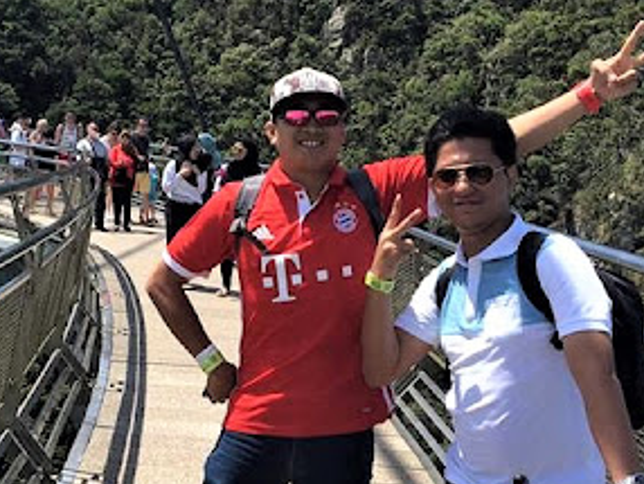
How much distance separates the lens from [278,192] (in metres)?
2.97

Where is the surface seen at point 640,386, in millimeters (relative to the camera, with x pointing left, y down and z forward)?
(-605, 277, 2288)

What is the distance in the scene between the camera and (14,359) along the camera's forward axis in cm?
515

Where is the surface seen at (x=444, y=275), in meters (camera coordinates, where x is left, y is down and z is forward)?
(-0.27, 0.07, 2.59)

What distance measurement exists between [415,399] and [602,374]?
16.8 ft

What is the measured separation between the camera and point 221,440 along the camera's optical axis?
3028 mm

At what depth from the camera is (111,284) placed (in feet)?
40.9

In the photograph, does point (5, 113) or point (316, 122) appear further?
point (5, 113)

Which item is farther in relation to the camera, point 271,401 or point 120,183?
point 120,183

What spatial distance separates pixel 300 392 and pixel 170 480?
3191 millimetres

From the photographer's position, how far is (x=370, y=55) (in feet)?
266

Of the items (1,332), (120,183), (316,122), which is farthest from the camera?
(120,183)

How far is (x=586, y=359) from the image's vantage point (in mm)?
2161

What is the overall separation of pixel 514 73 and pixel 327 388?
69338 millimetres

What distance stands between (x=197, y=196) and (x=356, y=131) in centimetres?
5947

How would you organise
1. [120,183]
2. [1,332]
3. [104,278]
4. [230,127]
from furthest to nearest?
1. [230,127]
2. [120,183]
3. [104,278]
4. [1,332]

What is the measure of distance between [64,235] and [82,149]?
37.0 ft

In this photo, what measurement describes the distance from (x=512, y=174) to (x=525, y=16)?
7392cm

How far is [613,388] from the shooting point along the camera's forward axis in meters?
2.14

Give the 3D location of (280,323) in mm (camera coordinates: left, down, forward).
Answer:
(104, 201, 2900)

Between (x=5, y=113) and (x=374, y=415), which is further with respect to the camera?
(x=5, y=113)

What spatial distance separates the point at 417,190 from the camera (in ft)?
10.1

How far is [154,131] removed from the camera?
74038 millimetres
